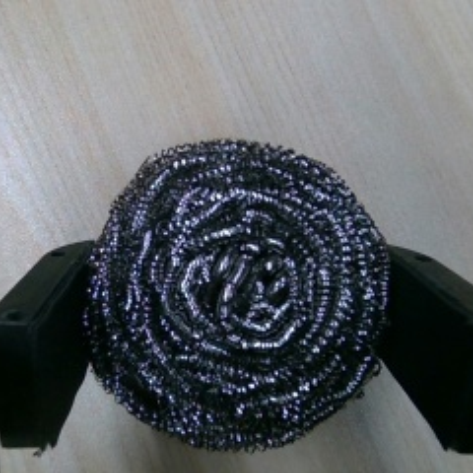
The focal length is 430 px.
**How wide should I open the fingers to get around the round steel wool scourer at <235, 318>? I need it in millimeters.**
For the round steel wool scourer at <235, 318>, the width is 52 mm.

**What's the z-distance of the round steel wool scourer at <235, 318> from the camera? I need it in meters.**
The round steel wool scourer at <235, 318> sits 0.074 m from the camera.

